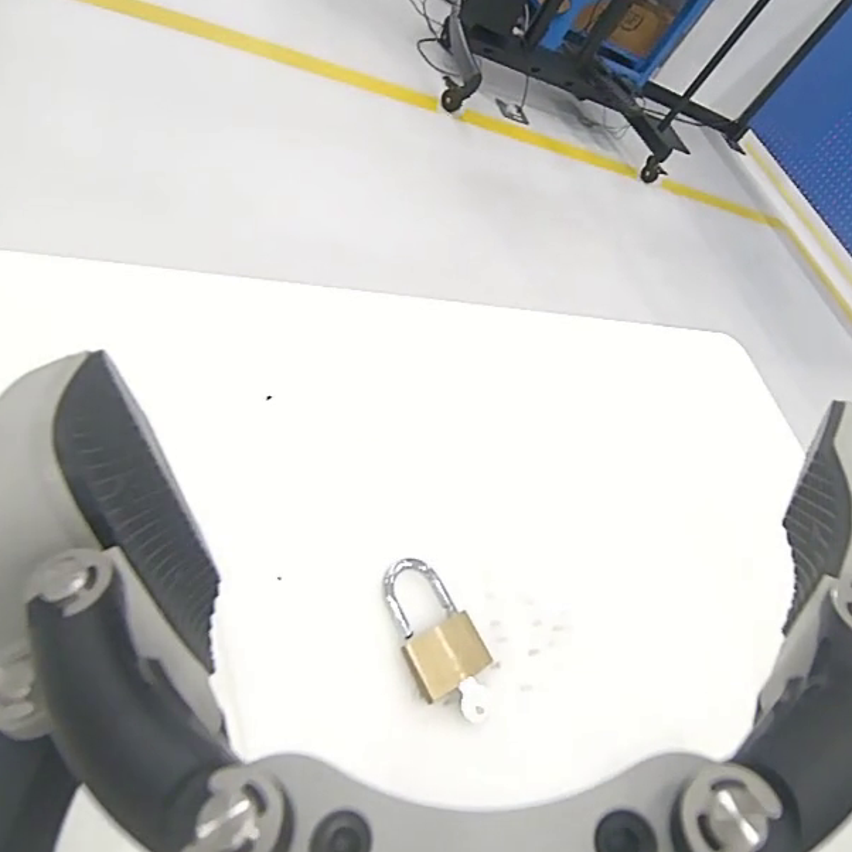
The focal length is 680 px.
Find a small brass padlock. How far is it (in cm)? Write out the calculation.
Pixel: (447, 654)
Endpoints: (399, 560), (479, 719)
Apparent size = √((479 - 399)² + (719 - 560)²) = 178 px
True size ≈ 9.7 cm
Distance from the camera = focal length · true size / apparent size = 680 · 9.7 / 178 = 37.1 cm
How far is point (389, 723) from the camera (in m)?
0.339
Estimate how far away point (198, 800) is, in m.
0.061
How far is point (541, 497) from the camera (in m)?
0.483
